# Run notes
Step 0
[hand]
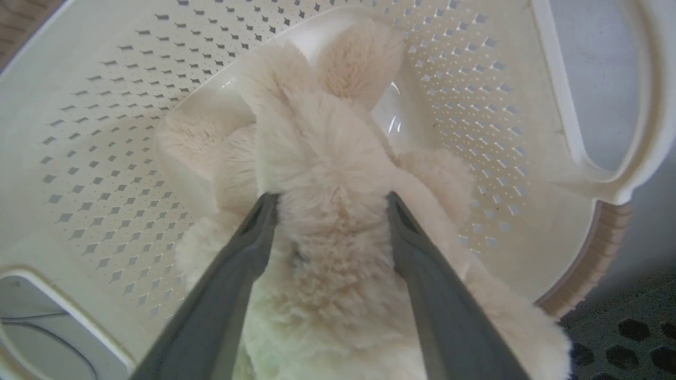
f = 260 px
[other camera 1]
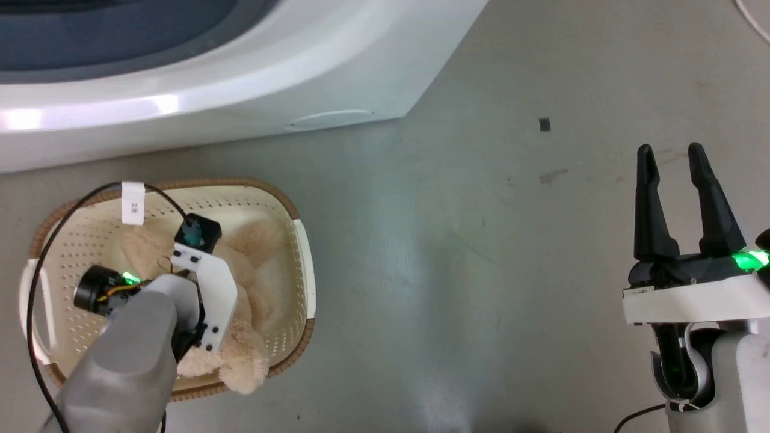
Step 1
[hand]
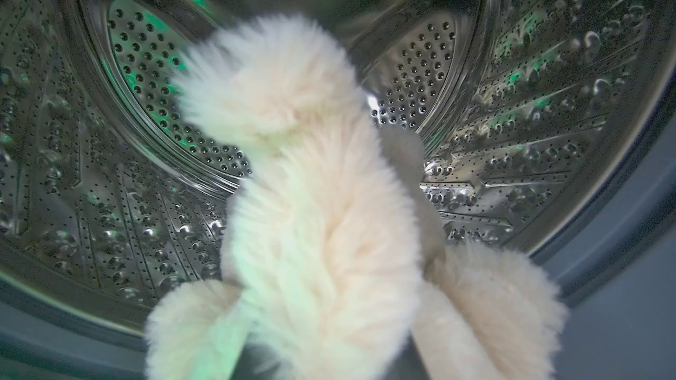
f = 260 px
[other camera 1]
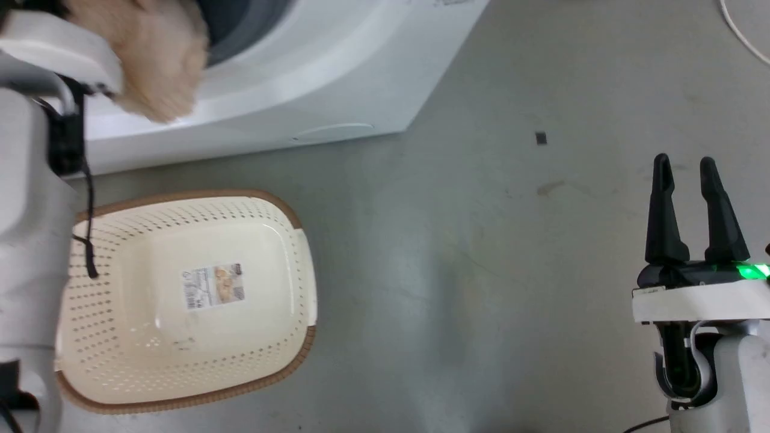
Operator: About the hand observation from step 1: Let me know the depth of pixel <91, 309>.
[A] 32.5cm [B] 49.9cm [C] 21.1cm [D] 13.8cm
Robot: D
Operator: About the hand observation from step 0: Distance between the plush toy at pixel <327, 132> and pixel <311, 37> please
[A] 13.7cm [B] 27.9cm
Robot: A
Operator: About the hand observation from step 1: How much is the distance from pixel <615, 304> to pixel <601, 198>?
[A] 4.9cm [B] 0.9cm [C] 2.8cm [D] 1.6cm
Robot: A
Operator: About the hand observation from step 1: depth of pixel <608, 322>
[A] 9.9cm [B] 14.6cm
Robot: A
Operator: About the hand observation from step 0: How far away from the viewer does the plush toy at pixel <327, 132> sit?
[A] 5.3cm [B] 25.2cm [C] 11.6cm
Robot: C
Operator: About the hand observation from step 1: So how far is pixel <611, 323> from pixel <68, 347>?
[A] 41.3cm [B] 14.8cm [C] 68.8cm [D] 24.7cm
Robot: D
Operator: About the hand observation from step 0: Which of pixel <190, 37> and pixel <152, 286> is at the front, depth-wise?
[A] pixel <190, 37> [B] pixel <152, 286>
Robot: A
